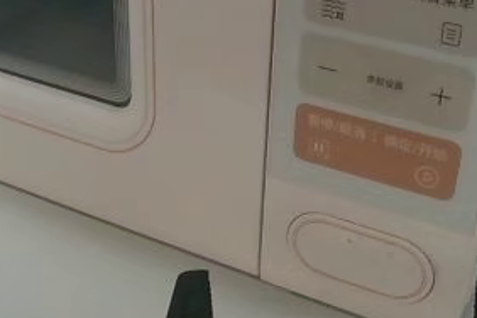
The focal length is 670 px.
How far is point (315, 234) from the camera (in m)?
0.256
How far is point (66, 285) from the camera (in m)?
0.285
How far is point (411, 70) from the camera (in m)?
0.215
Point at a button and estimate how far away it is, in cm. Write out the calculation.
Pixel: (349, 252)
Endpoints: (287, 232), (432, 281)
Size in pixels = sqrt((432 - 287)^2 + (281 - 232)^2) = 153 px
Physical size: about 5.8 cm
Depth = focal length * physical size / size in pixels = 670 * 5.8 / 153 = 25.4 cm
